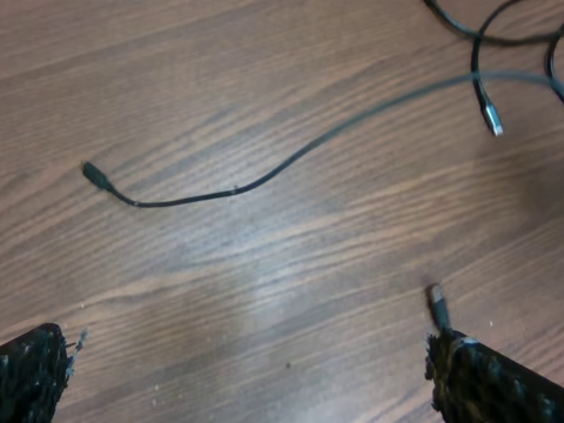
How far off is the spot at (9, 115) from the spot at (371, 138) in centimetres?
32.4

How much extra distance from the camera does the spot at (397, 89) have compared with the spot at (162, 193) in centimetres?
5.2

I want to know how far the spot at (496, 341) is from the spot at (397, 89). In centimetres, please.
24.3

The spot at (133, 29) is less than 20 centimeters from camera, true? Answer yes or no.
no

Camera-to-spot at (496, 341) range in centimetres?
34.1

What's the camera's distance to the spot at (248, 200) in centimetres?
33.2

